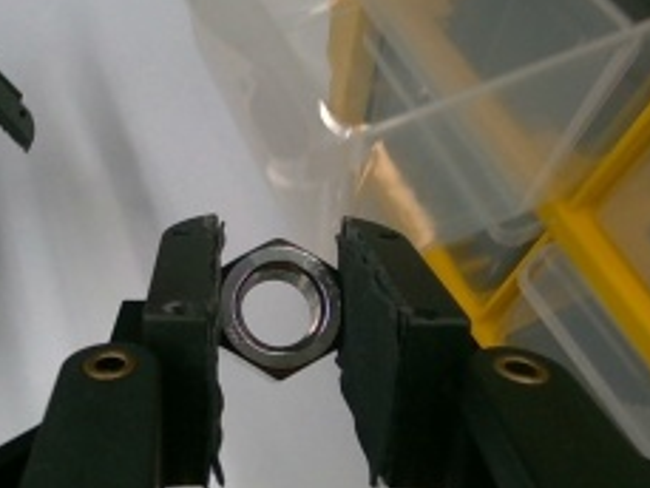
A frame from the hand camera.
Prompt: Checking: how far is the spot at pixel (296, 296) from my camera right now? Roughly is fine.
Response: Its depth is about 318mm.

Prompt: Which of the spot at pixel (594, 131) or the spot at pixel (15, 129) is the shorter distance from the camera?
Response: Going with the spot at pixel (594, 131).

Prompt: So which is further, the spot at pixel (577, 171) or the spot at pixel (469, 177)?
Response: The spot at pixel (577, 171), I'd say.

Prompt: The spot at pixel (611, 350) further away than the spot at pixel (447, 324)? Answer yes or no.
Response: yes

